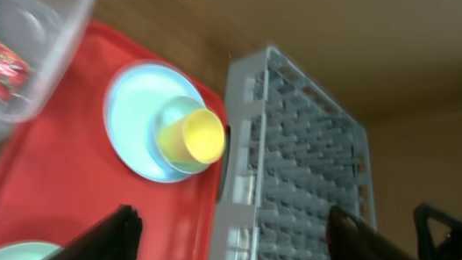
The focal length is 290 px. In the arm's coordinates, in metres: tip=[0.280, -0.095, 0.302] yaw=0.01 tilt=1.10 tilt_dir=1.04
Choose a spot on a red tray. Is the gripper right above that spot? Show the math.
Red tray: at (60, 183)
Going straight down, the gripper lands at: (21, 232)
Gap right in the image ≈ 0.026 m
Gap up in the image ≈ 0.055 m
Image right, in the arm's axes = (cos(yaw), sin(yaw)) = (cos(0.01), sin(0.01)) = (1.000, 0.010)
Image up, in the arm's axes = (-sin(yaw), cos(yaw)) = (-0.010, 1.000)
Move = gap right · image right + gap up · image up = 0.026 · (1.000, 0.010) + 0.055 · (-0.010, 1.000) = (0.025, 0.055) m
Target = tip + move = (0.280, -0.095) + (0.025, 0.055) = (0.305, -0.040) m
Length of the move = √(0.025² + 0.055²) = 0.060 m
Lined up (within 0.02 m)? 0.060 ≥ 0.02, so no
